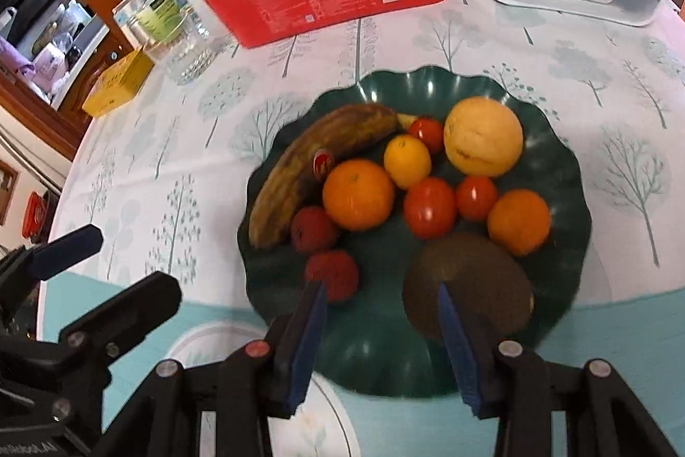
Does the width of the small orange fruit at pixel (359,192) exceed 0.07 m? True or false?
false
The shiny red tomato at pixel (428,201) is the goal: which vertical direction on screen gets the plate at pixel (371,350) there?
up
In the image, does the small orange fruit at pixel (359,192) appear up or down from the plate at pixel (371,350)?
up
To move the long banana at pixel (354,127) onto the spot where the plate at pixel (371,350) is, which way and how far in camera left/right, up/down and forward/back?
0.013 m to the right / 0.146 m down / 0.040 m back
